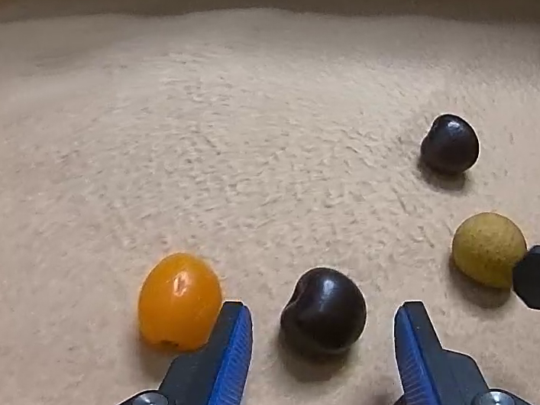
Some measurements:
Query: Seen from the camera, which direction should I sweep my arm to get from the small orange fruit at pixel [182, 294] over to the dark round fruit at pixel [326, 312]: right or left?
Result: right
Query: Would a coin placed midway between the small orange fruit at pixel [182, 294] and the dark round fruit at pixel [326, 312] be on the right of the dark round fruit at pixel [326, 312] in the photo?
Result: no
